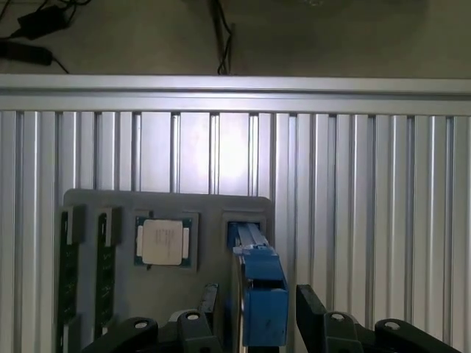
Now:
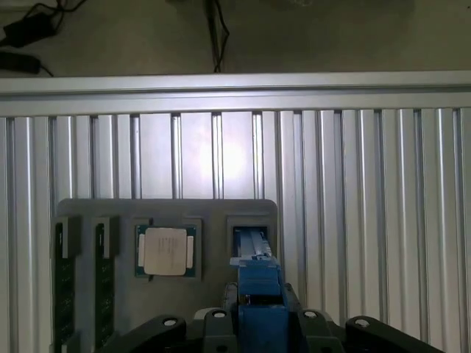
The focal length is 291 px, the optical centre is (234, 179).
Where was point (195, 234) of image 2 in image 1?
[191, 226]
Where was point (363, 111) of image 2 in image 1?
[357, 116]
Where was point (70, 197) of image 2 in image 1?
[73, 187]
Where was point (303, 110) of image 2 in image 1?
[299, 113]
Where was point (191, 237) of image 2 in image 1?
[187, 230]
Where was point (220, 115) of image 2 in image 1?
[218, 116]
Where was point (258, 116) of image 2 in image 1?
[255, 117]
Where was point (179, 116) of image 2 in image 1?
[179, 115]
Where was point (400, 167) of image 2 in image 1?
[391, 170]
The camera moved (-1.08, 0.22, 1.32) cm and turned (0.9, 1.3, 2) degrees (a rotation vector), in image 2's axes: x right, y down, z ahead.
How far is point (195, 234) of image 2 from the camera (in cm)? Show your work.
In image 1: (191, 226)
Lens distortion: small
Without the rotation = (191, 226) rotated by (-0.9, -1.3, -2) degrees = (186, 232)
Disparity in x = 186 − 195 = -9 px, too small to triangulate
Depth ≈ 26.0 cm
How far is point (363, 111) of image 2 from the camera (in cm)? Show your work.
In image 1: (357, 116)
Lens distortion: small
Without the rotation = (357, 116) rotated by (-0.9, -1.3, -2) degrees = (347, 117)
Disparity in x = 347 − 363 = -16 px
Pixels from centre = 347 − 234 = 113 px
Depth = (focal length × move right − pixels from centre × move ahead) / disparity = (291 × (-1.08) − 113 × 1.32) / (-16) = (-314.28 − 149.16) / (-16) = -463.44 / (-16) = 29.0 cm
